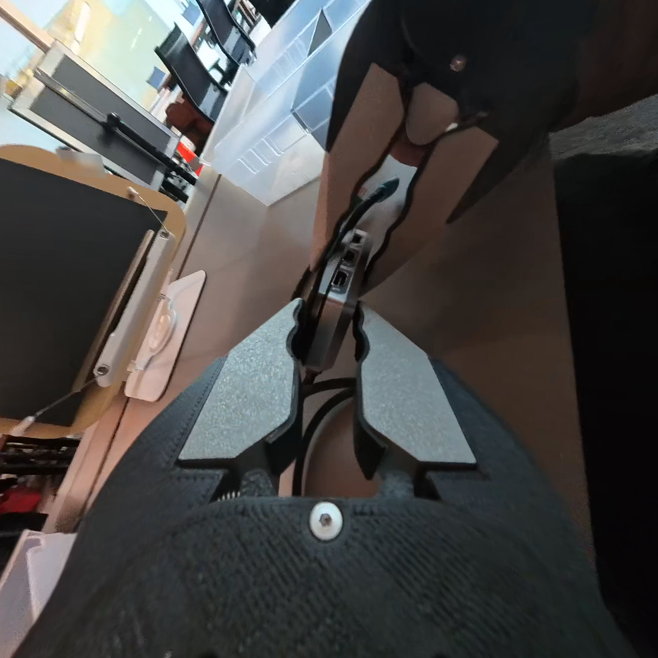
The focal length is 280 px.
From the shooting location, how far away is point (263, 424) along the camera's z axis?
0.234ft

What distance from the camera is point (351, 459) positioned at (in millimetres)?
189

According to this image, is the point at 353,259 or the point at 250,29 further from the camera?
the point at 250,29

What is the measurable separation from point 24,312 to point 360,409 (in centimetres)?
41.7

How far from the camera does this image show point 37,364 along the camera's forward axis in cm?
29.5

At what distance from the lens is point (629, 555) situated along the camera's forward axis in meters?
0.11

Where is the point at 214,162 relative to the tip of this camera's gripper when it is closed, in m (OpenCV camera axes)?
(-0.145, -0.195, 0.197)

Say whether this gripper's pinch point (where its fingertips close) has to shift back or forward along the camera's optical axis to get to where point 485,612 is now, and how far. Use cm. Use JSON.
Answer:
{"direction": "back", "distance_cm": 11.2}

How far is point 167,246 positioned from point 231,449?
394 mm

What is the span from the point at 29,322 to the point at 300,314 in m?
0.37

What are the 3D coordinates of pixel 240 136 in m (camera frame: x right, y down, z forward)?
(-0.100, -0.218, 0.313)

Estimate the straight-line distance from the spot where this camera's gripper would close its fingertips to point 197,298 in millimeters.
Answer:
373

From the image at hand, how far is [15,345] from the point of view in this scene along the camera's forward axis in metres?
0.29

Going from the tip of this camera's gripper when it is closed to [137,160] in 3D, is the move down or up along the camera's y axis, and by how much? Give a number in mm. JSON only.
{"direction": "up", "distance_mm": 476}

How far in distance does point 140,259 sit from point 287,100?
10.17 inches

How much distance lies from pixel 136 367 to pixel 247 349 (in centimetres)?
47.6

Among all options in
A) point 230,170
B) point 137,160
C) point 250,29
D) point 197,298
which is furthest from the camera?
point 250,29

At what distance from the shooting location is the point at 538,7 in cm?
10.8

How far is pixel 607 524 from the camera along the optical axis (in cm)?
11.3

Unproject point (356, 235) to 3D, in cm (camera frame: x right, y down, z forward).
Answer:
(1.5, -5.1, 14.9)

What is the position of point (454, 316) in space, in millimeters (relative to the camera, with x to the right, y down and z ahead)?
(83, -8, 182)

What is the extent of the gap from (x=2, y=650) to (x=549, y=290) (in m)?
0.48

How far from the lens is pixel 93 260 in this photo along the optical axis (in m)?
0.34

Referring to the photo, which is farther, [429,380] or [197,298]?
[197,298]

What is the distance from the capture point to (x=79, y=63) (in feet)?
2.36

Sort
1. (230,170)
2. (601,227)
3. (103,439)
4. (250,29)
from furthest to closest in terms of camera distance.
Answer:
(250,29)
(103,439)
(230,170)
(601,227)

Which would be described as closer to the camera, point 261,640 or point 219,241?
point 261,640
